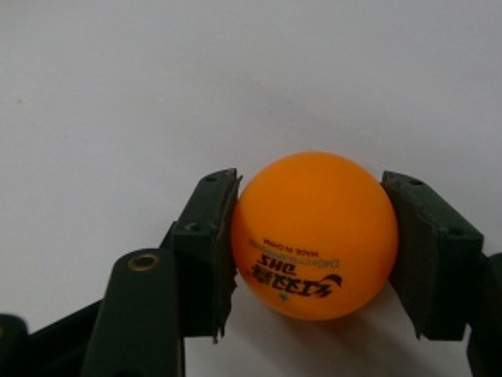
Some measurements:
1. What's the depth to the white table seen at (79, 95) in cm? No need to be exact. Tell me briefly.
15 cm or so.
2. Is the width of the small glossy orange ping-pong ball above 1.6 cm?
yes
3. Depth of the small glossy orange ping-pong ball from the viewer in cm? No need to be exact. Answer in a sentence.
I'd estimate 6 cm.
